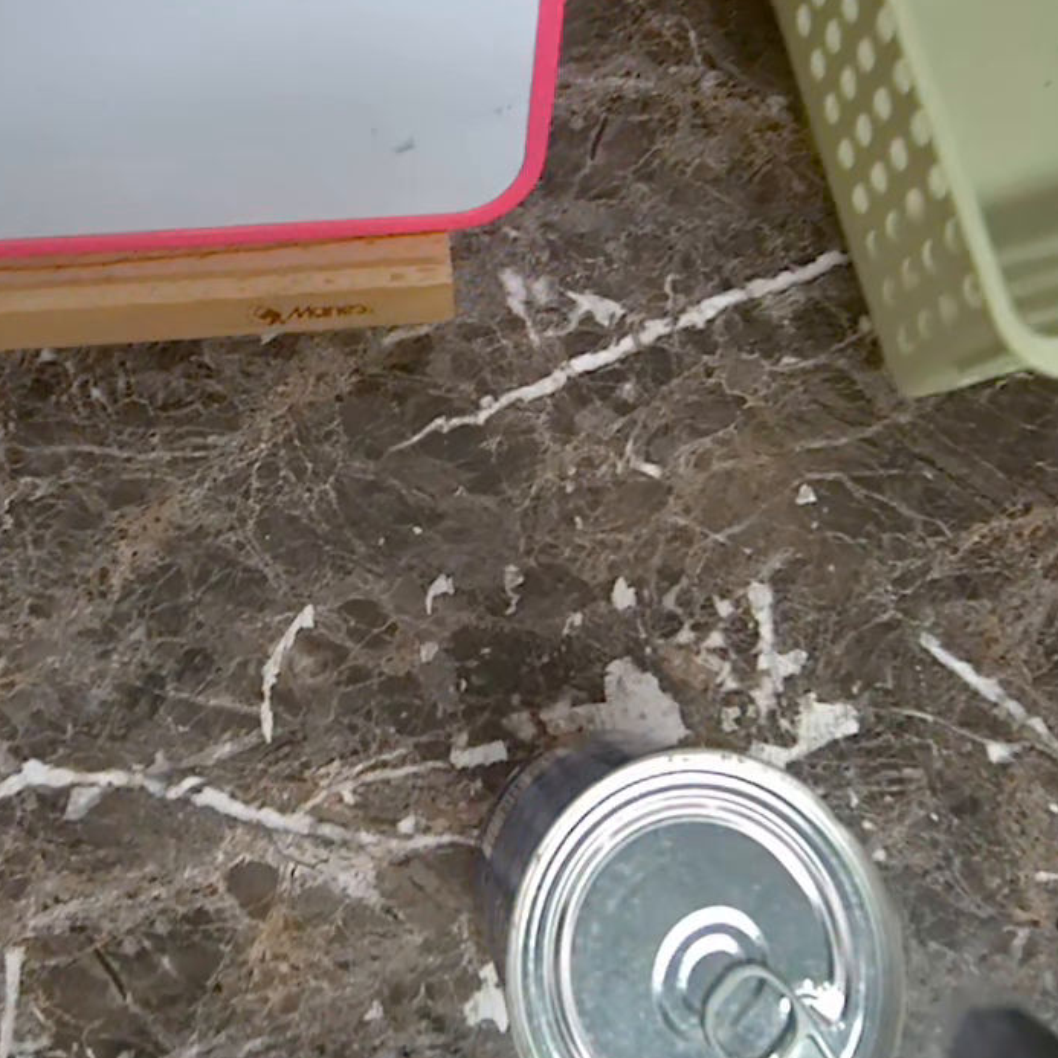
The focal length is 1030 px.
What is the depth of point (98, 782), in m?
0.325
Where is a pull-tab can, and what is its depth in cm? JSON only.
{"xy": [692, 930], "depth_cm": 22.4}
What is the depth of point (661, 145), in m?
0.368
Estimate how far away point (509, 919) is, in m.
0.220
